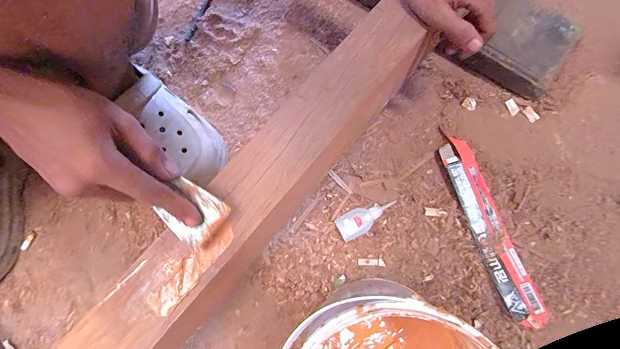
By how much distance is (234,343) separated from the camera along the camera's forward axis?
399 mm

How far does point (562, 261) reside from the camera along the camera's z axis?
40.9 cm

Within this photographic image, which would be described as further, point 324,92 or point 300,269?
point 300,269

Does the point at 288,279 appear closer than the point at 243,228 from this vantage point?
No

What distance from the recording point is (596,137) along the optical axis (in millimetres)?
463

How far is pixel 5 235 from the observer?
1.424ft

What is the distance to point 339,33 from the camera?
1.774ft

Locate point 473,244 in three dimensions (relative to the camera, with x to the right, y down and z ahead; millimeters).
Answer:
(222, 94, 416)

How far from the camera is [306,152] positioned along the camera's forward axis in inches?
11.87

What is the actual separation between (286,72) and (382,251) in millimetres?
323

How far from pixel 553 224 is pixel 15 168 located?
2.522 feet

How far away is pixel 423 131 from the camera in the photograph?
1.574ft

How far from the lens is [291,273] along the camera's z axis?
1.303 feet

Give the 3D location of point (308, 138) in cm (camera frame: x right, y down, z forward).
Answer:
(-0.1, -3.6, 30.5)

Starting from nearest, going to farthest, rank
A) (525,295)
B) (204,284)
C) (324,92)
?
1. (204,284)
2. (324,92)
3. (525,295)

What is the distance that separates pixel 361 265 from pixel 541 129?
34.7cm

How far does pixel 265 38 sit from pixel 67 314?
1.673 ft

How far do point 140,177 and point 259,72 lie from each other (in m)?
0.336

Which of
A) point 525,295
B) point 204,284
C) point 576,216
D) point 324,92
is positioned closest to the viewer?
point 204,284

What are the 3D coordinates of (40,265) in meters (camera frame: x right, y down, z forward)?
(-0.387, 0.130, 0.441)

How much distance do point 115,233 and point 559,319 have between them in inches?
23.85

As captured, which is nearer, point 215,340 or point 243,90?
point 215,340

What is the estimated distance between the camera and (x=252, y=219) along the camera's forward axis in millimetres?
288
